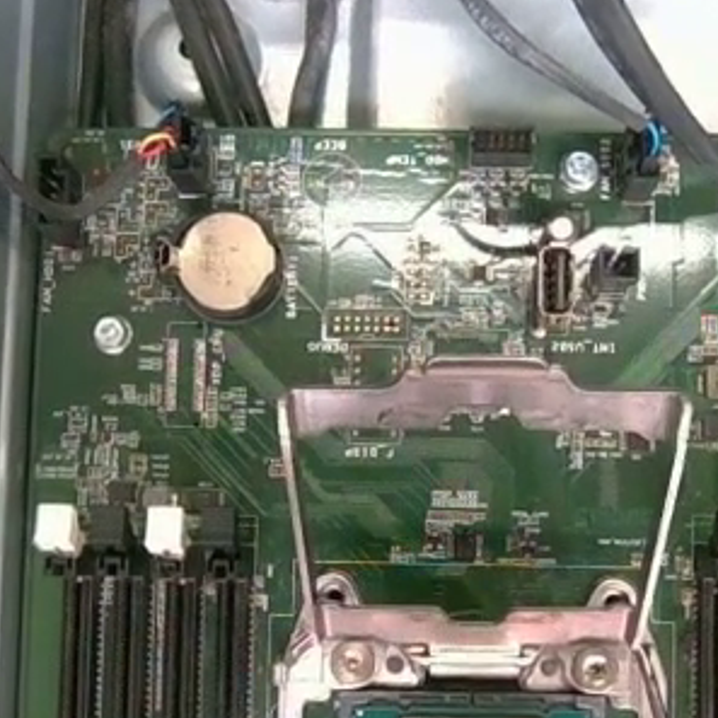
Input: If you stood where the camera is, facing the same way, which way, left or right, would you turn your head to look straight at the coin battery near x=226, y=262?
Output: left
Input: In a left-to-right scan of the image, is the coin battery near x=226, y=262 met after or before the midpoint?
Output: before
Input: Which half of the frame is the better place to drop a tool that must not touch the part of the metal cpu cover near x=479, y=407, left or right?
Output: left
